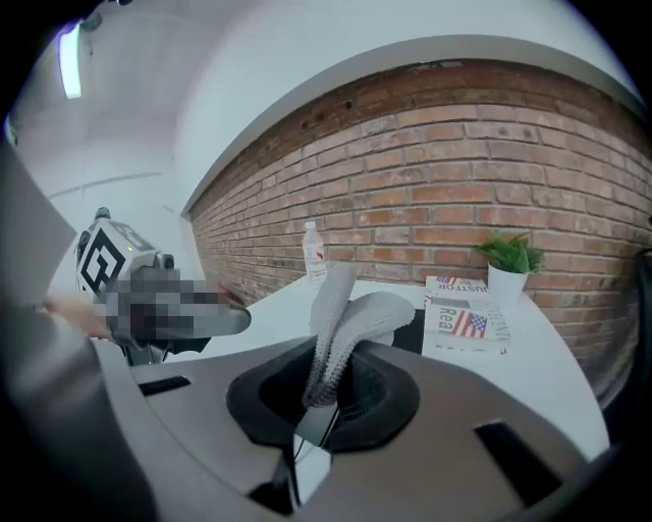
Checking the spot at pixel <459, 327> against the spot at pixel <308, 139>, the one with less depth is the spot at pixel <459, 327>.
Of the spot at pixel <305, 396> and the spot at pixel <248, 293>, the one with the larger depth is the spot at pixel <248, 293>.
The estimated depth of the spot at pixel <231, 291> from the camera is 1383 millimetres.
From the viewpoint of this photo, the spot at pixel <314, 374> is 76 millimetres away.
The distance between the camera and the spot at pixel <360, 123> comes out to 400 millimetres.
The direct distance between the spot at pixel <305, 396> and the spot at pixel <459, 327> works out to 283 millimetres.
